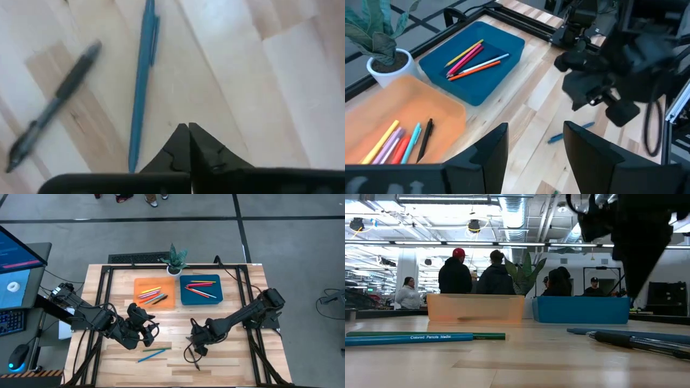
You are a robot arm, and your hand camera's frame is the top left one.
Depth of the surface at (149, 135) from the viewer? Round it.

Looks like 17 centimetres.

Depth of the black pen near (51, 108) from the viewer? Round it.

Looks like 16 centimetres.

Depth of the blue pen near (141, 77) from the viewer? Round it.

Looks like 16 centimetres.

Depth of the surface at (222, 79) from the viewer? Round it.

Looks like 16 centimetres.

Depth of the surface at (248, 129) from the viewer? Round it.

Looks like 17 centimetres.

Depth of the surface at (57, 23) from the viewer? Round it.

Looks like 15 centimetres.

